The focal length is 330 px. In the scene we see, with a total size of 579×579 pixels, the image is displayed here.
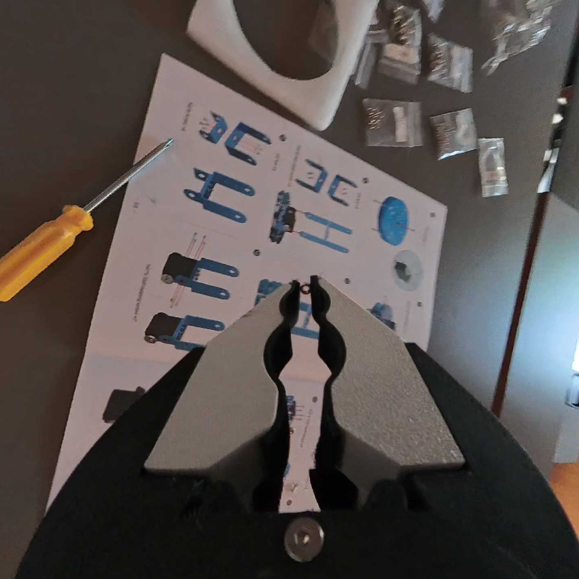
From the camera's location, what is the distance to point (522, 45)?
37.8cm

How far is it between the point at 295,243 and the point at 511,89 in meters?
0.33

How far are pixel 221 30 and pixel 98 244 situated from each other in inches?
6.60

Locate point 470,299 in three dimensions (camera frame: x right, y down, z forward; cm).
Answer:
(21.1, 1.3, 36.7)

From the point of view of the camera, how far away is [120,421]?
0.07 meters

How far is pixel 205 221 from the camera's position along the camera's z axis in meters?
0.25

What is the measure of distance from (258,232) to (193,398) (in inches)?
7.76

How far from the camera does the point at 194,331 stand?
0.24 meters

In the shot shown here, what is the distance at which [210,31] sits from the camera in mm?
237

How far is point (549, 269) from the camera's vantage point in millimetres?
427

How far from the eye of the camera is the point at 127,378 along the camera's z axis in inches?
9.05

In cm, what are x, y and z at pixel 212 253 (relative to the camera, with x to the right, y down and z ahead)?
(-5.6, -2.5, 24.9)

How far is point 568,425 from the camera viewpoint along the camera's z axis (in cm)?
140.5

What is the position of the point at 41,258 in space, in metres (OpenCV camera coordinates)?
(-0.144, -0.017, 0.202)

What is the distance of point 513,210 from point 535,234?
0.201ft

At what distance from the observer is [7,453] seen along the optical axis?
0.20m

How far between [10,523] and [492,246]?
19.35 inches
